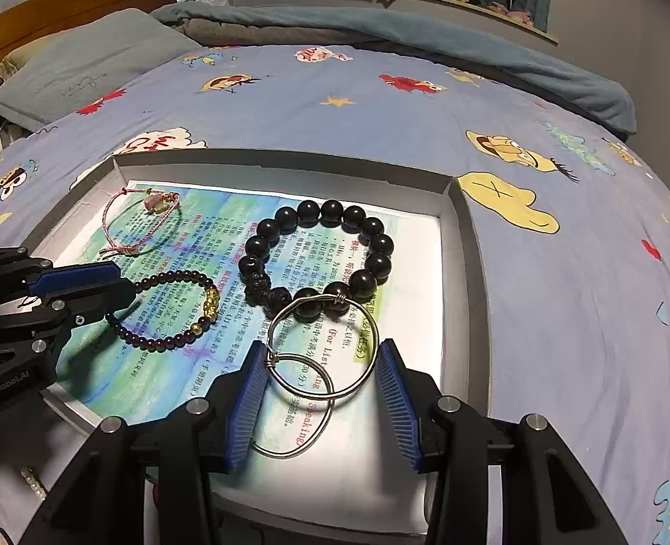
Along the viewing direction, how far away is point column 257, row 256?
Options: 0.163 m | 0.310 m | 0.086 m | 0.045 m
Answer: 0.163 m
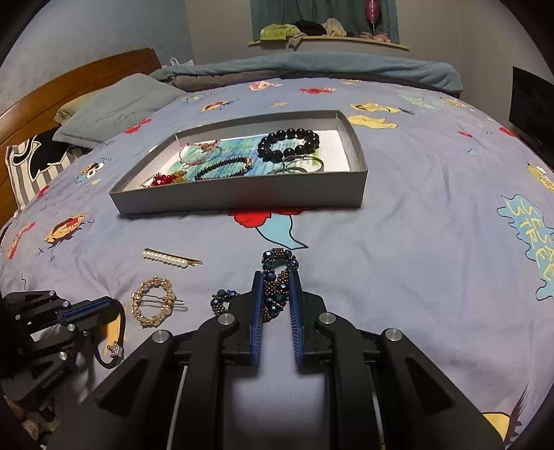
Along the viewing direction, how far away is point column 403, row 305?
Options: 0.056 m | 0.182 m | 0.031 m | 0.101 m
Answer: 0.101 m
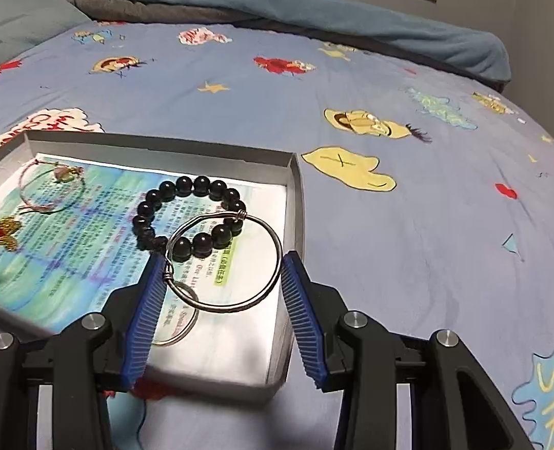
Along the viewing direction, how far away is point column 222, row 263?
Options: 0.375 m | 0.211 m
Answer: 0.211 m
